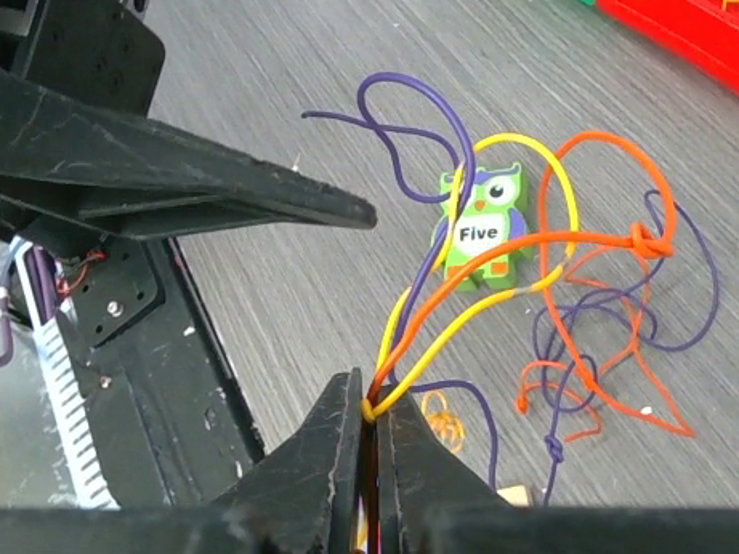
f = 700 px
From the camera, how far is the spot at pixel 541,272? Roughly is fine. 15 inches
From the camera, how far is the spot at pixel 542,165? Roughly is fine. 16 inches
From the camera, how far is the spot at pixel 183,114? Roughly is fine. 22 inches
From the camera, how far is the spot at pixel 23,29? Roughly is fine. 7 inches
From the camera, how far is the spot at pixel 576,404? Roughly is fine. 14 inches
From the camera, how far is the spot at pixel 161,186? Roughly is fine. 6 inches
